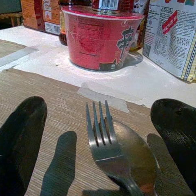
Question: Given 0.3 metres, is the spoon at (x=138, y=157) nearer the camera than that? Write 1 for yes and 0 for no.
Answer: 1

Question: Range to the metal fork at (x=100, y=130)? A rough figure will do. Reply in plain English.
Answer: The camera is separated from the metal fork at (x=100, y=130) by 0.15 metres.

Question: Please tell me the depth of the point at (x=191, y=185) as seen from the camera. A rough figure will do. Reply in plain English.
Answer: The estimated depth of the point at (x=191, y=185) from the camera is 0.07 metres.

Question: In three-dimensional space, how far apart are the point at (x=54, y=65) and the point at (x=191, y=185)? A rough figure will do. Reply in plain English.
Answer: The estimated distance from the point at (x=191, y=185) to the point at (x=54, y=65) is 0.25 metres.

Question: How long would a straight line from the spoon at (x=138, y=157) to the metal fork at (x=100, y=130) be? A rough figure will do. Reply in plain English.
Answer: Between the spoon at (x=138, y=157) and the metal fork at (x=100, y=130), the distance is 0.04 metres.

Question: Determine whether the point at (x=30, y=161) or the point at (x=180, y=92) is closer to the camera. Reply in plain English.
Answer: In the comparison between the point at (x=30, y=161) and the point at (x=180, y=92), the closer to the camera is the point at (x=30, y=161).

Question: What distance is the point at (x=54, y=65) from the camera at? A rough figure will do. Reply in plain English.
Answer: In camera coordinates, the point at (x=54, y=65) has a depth of 0.27 metres.

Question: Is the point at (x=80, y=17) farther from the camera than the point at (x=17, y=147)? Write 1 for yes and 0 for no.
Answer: 1

